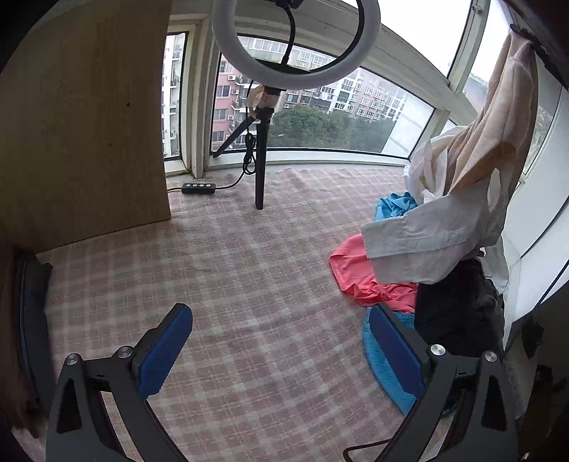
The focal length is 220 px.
Which sits further from the lens, the spot at [251, 414] or the checked mat @ [231, 277]? the checked mat @ [231, 277]
Which sits further from the lens, the spot at [290, 283] or the spot at [404, 156]? the spot at [404, 156]
Which sits further from the lens, the spot at [403, 297] or the spot at [119, 141]? the spot at [403, 297]
Which sits further from the lens, the spot at [139, 233] or the spot at [416, 93]? the spot at [416, 93]
How far off is the spot at [119, 141] from the checked mat @ [231, 277]? Roughly is fine. 262mm
Kindly provide the distance between the spot at [290, 283] and the spot at [251, 414]. Roughly is fine. 194mm
